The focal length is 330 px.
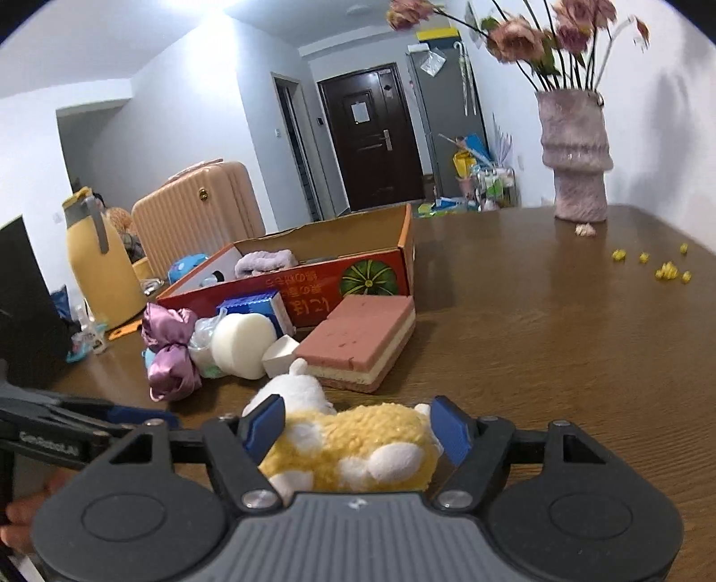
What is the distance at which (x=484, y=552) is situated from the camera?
40 mm

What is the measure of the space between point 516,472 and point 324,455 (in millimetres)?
103

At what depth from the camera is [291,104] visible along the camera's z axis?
3.38 meters

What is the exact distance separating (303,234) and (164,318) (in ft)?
1.00

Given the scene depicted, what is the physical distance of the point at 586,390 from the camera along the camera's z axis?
19.1 cm

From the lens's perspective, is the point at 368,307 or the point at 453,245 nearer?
the point at 368,307

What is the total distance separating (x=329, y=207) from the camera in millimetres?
4089

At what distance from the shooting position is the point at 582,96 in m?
0.35

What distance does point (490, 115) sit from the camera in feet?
6.66

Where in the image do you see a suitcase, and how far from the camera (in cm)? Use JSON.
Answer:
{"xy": [197, 211], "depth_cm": 63.0}

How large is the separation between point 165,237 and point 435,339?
69.1cm

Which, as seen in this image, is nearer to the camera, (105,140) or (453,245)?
(453,245)

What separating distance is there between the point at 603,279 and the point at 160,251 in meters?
0.87

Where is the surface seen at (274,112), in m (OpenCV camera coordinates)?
(-0.888, -2.174, 2.870)

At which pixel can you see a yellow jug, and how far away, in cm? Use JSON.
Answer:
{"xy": [103, 269], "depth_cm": 53.2}

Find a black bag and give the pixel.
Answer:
(27, 305)

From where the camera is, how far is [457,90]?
90.22 inches

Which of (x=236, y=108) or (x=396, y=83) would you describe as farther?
(x=396, y=83)

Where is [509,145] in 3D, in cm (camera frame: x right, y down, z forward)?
(92.4, -110.5, 171.1)

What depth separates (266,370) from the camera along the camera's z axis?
0.30 meters
